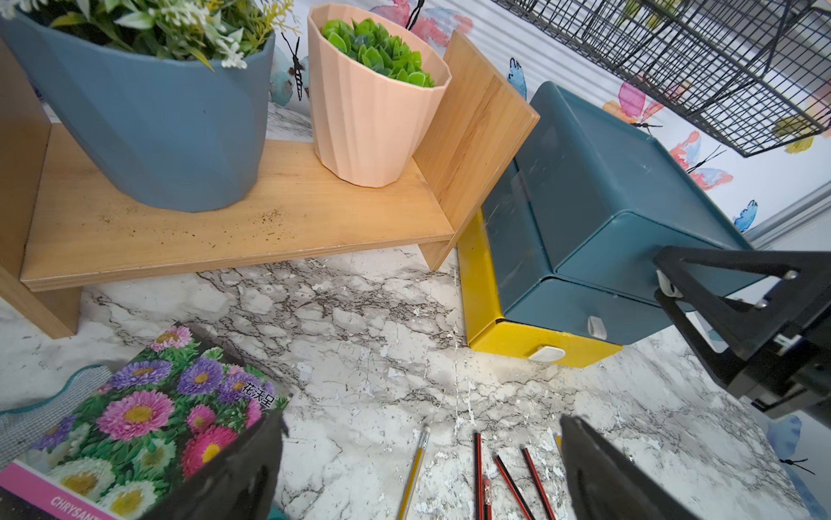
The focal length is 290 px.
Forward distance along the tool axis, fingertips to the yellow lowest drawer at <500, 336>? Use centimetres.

That'd be 19.3cm.

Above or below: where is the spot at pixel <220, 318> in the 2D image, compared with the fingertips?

The spot at pixel <220, 318> appears above the fingertips in the 2D image.

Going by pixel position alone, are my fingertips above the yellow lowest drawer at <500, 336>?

No.

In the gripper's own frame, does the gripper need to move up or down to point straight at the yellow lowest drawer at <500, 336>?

Shift down.

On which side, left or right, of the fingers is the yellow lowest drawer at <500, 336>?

That's right.

